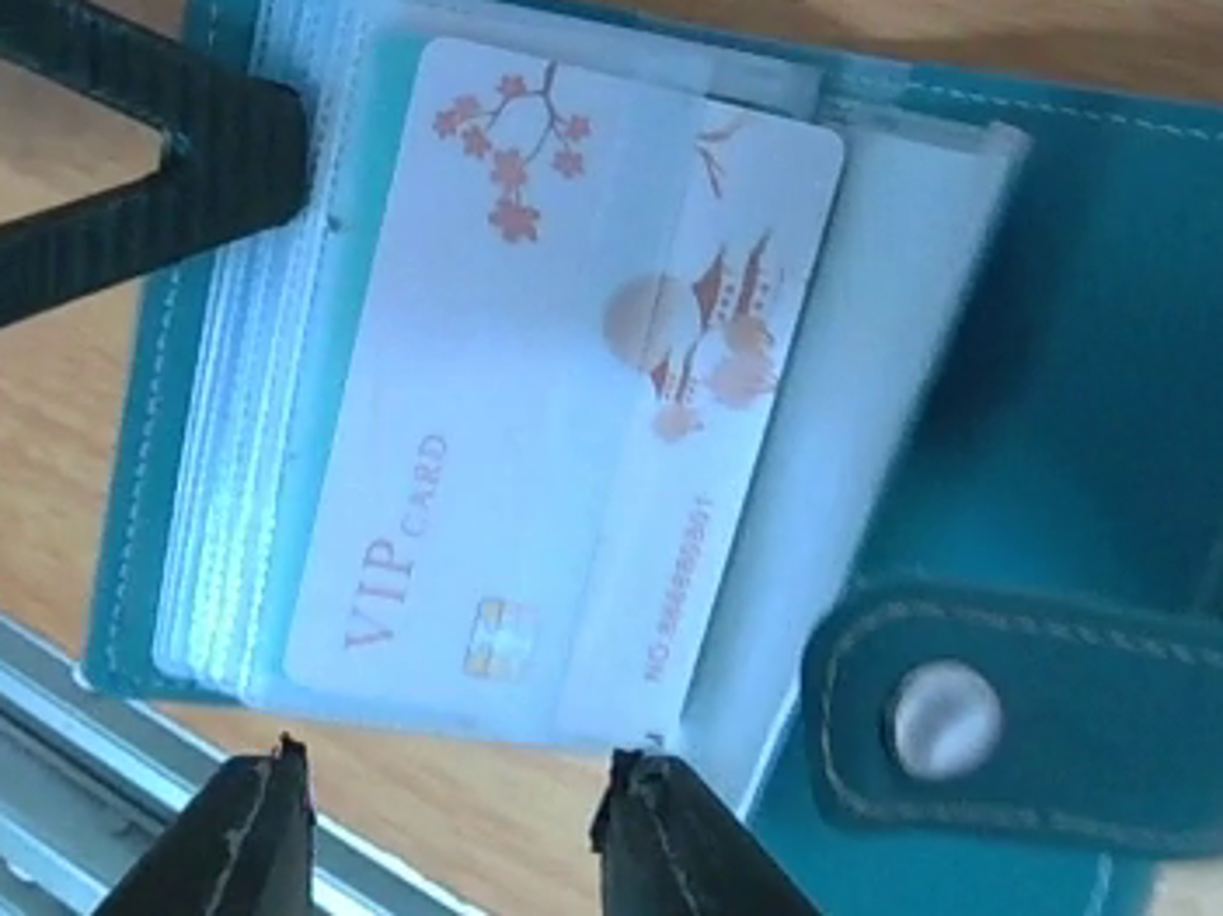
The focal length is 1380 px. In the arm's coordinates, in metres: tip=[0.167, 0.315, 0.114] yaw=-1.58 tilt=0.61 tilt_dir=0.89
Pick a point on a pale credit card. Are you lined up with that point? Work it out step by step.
Pale credit card: pixel (562, 391)
Where the gripper would land if lowered vertically: (793, 558)
Gap right in the image ≈ -0.027 m
Gap up in the image ≈ 0.021 m
Image right, in the arm's axes = (cos(yaw), sin(yaw)) = (cos(-1.58), sin(-1.58)) = (-0.009, -1.000)
Image up, in the arm's axes = (-sin(yaw), cos(yaw)) = (1.000, -0.009)
Move = gap right × image right + gap up × image up = -0.027 × (-0.009, -1.000) + 0.021 × (1.000, -0.009) = (0.021, 0.027) m
New position = tip + move = (0.167, 0.315) + (0.021, 0.027) = (0.188, 0.342) m
Distance to move = √(0.021² + 0.027²) = 0.034 m
Lined up (within 0.02 m)? 0.034 ≥ 0.02, so no
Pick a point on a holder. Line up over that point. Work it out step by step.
Holder: pixel (1155, 423)
Where the gripper would land if lowered vertically: (793, 558)
Gap right in the image ≈ 0.041 m
Gap up in the image ≈ 0.022 m
Image right, in the arm's axes = (cos(yaw), sin(yaw)) = (cos(-1.58), sin(-1.58)) = (-0.009, -1.000)
Image up, in the arm's axes = (-sin(yaw), cos(yaw)) = (1.000, -0.009)
Move = gap right × image right + gap up × image up = 0.041 × (-0.009, -1.000) + 0.022 × (1.000, -0.009) = (0.022, -0.041) m
New position = tip + move = (0.167, 0.315) + (0.022, -0.041) = (0.189, 0.274) m
Distance to move = √(0.022² + (-0.041)²) = 0.047 m
Lined up before the move (within 0.02 m)? 0.047 ≥ 0.02, so no
